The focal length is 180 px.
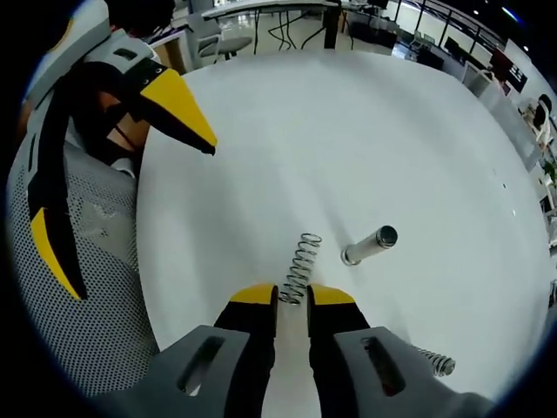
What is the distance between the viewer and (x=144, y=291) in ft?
0.372

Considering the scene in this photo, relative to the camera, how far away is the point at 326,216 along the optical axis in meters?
0.144

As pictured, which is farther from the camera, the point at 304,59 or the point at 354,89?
the point at 304,59

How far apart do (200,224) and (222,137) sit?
10.0 centimetres

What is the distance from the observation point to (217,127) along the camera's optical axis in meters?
0.192

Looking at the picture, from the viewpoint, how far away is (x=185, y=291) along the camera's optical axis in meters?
0.117

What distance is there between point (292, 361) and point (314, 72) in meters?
0.380

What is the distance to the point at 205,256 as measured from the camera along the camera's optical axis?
13.0 cm

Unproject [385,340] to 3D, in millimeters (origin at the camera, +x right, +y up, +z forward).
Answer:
(35, -48, 45)

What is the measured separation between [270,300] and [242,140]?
15.5 centimetres

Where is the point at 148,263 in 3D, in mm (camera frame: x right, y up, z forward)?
(-122, -51, 125)

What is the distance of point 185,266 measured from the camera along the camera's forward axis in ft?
0.413

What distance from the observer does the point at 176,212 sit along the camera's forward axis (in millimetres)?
146

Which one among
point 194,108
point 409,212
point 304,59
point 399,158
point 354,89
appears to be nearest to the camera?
point 194,108

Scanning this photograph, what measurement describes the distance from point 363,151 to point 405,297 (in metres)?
0.147

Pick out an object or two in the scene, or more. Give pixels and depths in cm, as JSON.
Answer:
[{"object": "spring", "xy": [301, 261], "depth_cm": 12.9}, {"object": "worktop", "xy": [348, 131], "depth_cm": 18.8}, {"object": "upright pin", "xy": [370, 246], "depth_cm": 8.9}]

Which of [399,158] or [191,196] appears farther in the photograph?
[399,158]

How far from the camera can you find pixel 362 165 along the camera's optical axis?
16.7 centimetres
